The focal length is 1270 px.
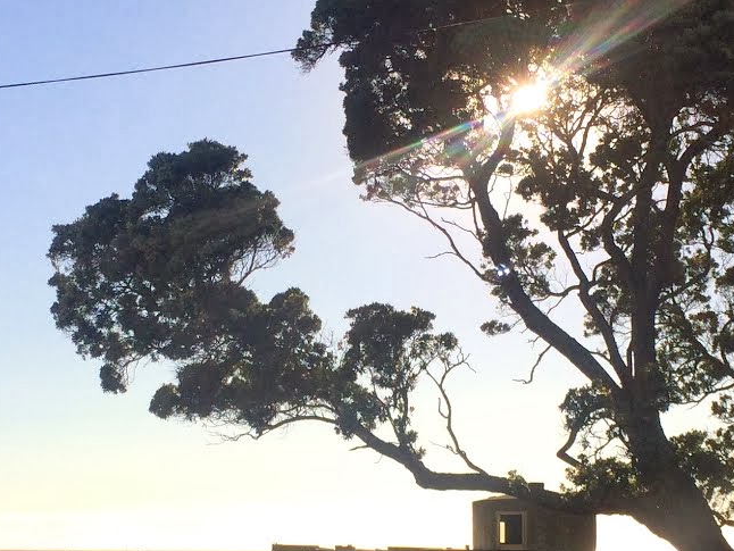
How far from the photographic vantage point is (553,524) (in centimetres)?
3509

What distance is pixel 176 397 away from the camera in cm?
3371

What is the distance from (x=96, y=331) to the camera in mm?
35216

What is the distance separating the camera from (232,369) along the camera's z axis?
32.8 m

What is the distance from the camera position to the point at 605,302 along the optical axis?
93.2ft

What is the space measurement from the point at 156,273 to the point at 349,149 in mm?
7832

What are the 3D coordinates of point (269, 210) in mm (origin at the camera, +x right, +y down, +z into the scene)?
(-2608, -1685, 34425)

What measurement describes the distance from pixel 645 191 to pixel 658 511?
6.78 metres

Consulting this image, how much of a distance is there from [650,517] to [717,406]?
4.81 m

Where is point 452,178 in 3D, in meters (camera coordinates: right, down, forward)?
(1.83, -2.01, 27.50)

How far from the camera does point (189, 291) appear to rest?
3280 cm

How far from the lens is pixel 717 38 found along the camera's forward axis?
21460 millimetres

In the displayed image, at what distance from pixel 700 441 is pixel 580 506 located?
9.52ft

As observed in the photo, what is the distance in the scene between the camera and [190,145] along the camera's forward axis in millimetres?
34772

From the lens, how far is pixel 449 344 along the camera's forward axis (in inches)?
1254

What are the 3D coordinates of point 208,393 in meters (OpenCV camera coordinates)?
(-4.17, 3.13, 33.17)
